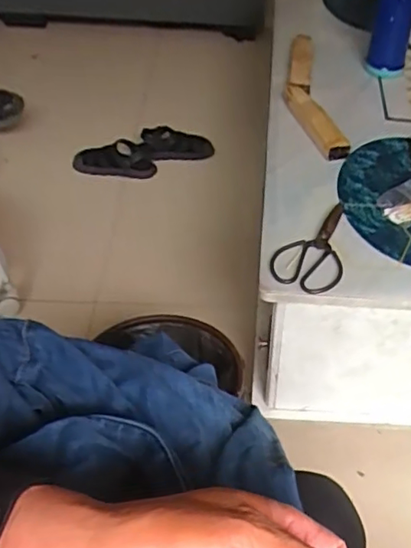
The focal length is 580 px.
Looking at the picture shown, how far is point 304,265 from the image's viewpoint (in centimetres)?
80.5

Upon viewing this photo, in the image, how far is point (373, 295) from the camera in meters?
0.775

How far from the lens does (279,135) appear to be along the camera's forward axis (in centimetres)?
107.7

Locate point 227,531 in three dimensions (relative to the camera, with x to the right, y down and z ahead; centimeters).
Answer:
(0.9, 11.4, 24.2)

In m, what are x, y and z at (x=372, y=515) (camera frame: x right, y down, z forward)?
(0.293, 0.424, 0.933)

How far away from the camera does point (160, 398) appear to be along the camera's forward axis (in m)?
0.453

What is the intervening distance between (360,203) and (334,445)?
42.1 cm

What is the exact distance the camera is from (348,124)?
3.688 ft

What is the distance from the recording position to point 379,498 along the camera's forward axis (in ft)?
3.130

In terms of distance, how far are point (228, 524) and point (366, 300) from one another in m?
0.583

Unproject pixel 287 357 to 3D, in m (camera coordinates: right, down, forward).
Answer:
(0.133, 0.134, 0.912)

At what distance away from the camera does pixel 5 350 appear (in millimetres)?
465

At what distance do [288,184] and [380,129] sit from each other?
0.250 metres

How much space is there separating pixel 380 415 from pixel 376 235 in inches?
12.51

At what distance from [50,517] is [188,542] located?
0.219 feet

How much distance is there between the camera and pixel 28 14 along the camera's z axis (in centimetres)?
236.0

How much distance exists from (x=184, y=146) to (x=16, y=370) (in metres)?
1.384

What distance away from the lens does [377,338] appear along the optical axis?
2.824ft
